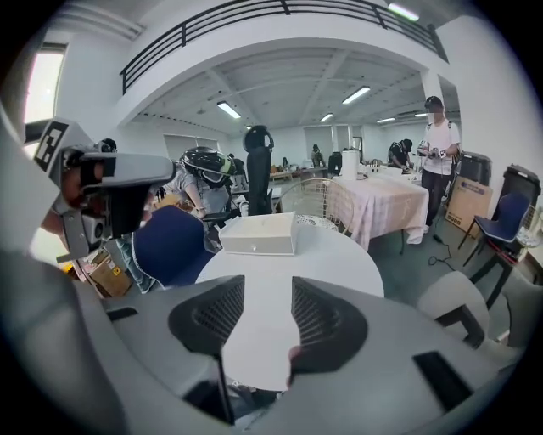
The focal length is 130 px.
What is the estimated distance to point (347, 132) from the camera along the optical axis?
16.334ft

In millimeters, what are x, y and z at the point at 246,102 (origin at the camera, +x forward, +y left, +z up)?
(2751, 630, 3031)

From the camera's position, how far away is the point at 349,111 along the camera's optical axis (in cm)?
365.2

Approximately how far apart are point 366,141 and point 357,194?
669.6 centimetres

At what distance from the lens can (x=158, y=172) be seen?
3.99 inches

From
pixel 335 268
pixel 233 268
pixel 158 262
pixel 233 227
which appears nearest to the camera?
pixel 335 268

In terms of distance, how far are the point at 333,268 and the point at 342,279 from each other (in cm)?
3.9

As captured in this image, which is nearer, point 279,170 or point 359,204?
point 359,204

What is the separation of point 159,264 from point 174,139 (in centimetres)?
381.3

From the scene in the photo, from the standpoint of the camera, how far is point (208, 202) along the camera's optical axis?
1.019m

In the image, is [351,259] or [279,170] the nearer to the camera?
[351,259]

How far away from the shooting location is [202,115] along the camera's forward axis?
2.844 meters

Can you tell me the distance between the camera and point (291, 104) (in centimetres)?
318.2

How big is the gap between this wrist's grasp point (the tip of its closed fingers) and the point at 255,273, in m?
0.249

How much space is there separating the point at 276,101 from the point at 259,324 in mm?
4407

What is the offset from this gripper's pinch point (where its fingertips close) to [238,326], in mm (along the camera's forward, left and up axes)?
(93, 54, -164)

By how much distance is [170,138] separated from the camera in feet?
8.566

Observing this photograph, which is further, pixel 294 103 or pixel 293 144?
pixel 293 144

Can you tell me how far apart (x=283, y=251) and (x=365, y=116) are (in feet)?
22.232

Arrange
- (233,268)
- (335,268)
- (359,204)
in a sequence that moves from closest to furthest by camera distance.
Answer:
(335,268), (233,268), (359,204)

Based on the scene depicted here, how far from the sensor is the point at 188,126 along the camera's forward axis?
122.24 inches

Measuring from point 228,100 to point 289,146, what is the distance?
3.688m

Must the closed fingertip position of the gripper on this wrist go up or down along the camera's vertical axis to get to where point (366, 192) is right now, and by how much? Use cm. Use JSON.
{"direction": "up", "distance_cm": 20.3}

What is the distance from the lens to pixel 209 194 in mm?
1023

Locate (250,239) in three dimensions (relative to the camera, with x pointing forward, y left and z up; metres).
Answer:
(0.375, 0.058, -0.071)

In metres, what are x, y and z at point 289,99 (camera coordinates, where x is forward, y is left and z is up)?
(2.907, -0.564, 3.302)

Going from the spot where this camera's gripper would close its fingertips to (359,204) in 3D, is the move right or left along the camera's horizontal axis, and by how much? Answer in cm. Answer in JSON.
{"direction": "right", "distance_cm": 58.5}
